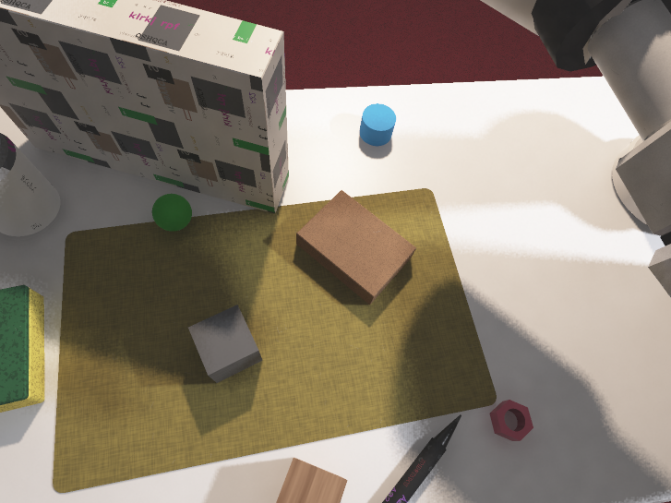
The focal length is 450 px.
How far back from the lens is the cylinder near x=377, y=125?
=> 54.1 centimetres
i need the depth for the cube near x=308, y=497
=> 36.0 centimetres
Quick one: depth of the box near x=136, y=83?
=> 37.2 centimetres
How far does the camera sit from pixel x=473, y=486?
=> 41.5 centimetres
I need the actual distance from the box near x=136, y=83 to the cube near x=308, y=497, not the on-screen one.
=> 36.2 centimetres
